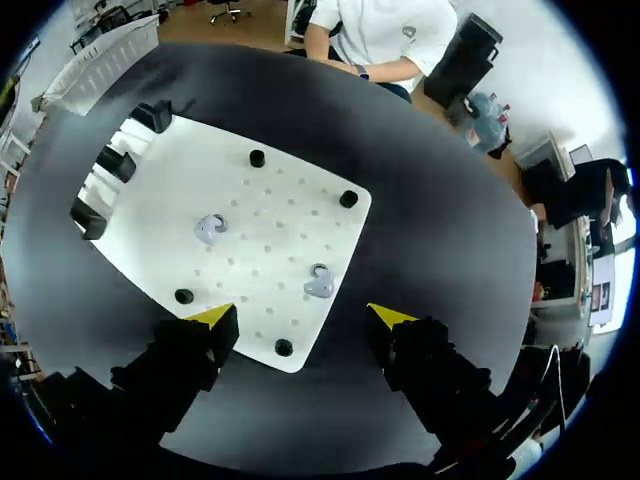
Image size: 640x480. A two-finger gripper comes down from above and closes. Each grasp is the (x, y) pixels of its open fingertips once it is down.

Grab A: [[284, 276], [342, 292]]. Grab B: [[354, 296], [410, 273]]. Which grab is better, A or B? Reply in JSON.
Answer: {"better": "A", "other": "misses"}

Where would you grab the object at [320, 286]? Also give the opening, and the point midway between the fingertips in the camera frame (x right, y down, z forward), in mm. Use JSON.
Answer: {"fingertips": [[287, 274], [340, 282]], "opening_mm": 38, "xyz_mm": [4, 31, 144]}

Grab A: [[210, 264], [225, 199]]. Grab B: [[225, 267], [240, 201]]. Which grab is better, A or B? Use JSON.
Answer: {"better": "A", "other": "slips"}

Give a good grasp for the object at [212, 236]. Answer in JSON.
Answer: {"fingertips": [[193, 229], [238, 232]]}

